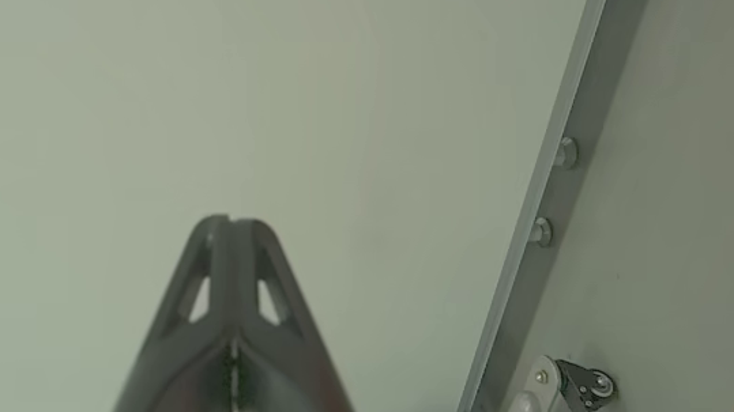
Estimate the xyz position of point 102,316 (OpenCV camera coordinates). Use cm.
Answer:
(-30.2, 13.0, 73.8)

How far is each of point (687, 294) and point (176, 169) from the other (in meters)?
0.507

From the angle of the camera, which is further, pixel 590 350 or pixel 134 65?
pixel 590 350

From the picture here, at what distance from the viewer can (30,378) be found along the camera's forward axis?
2.472 feet

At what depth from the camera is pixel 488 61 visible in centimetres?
71.5

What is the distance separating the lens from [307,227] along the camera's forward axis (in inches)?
30.13

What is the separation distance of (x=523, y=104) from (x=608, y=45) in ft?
0.415

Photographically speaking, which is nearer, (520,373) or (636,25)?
(636,25)

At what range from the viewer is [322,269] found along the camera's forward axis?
80.4 cm

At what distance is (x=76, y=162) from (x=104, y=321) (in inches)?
8.30

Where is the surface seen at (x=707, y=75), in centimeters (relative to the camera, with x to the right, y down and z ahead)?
(30.0, -11.9, 67.7)

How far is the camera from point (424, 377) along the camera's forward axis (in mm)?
950

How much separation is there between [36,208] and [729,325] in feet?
2.158

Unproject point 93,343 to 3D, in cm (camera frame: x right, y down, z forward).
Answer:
(-32.1, 16.6, 75.3)

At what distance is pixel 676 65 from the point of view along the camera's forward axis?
2.339 ft

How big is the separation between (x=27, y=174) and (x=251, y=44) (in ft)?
0.858

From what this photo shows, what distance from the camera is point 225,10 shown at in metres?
0.607

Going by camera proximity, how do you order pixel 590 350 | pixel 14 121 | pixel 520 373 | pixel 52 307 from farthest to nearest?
pixel 520 373, pixel 590 350, pixel 52 307, pixel 14 121

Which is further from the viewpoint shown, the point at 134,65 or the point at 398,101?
the point at 398,101

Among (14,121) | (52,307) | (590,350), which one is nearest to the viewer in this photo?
(14,121)

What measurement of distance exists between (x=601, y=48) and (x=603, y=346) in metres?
0.333

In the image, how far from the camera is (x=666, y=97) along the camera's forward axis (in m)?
0.724

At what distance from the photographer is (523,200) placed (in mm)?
828
